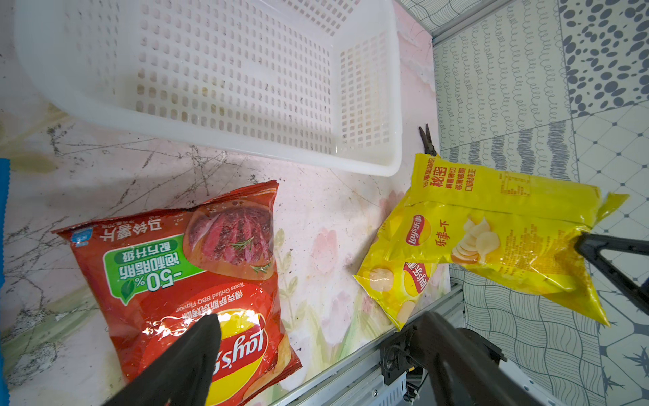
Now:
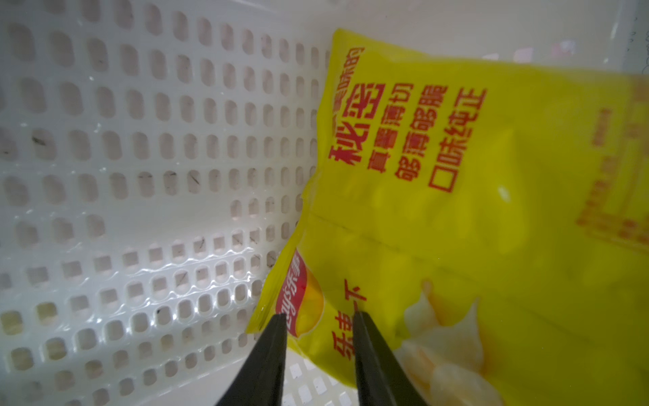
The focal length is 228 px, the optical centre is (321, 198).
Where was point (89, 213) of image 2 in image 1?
[239, 59]
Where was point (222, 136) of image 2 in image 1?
[276, 53]
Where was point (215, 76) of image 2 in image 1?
[275, 35]
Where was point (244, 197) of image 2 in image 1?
[281, 76]
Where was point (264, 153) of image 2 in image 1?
[288, 64]
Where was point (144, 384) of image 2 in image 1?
[243, 131]
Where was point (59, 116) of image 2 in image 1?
[238, 30]
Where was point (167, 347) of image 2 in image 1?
[252, 120]
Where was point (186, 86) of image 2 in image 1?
[267, 34]
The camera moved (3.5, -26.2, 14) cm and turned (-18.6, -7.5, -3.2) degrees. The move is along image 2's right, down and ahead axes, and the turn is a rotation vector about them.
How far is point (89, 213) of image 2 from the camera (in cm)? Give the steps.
Same point in image 1: (239, 59)
Lens distortion: small, but non-square pixels can throw off triangulation
Estimated depth ≈ 9.1 cm
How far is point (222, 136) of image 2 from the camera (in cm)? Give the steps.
Same point in image 1: (276, 53)
Lens distortion: small, but non-square pixels can throw off triangulation
Estimated depth ≈ 10.9 cm
